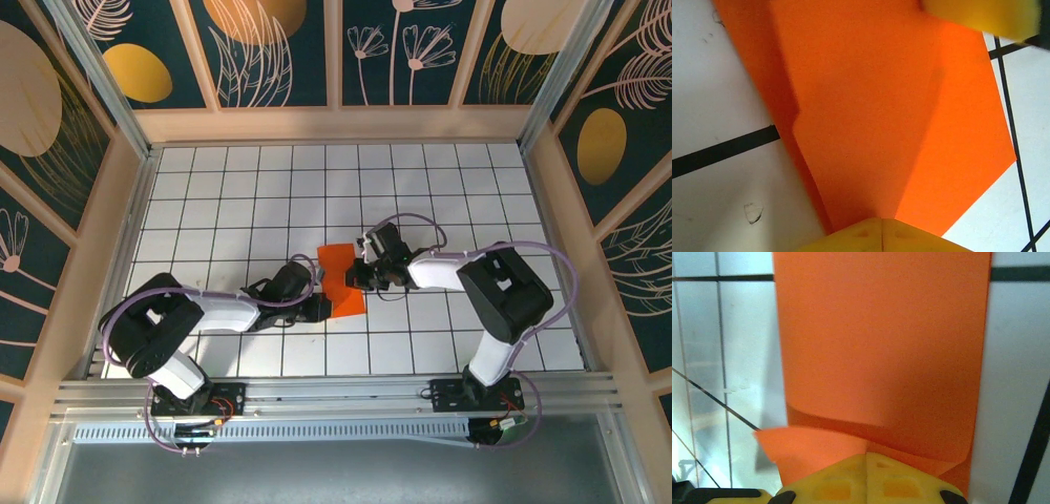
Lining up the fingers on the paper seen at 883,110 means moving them 0.1 cm right and 3.4 cm up.
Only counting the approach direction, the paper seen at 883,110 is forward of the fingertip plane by 2.0 cm.
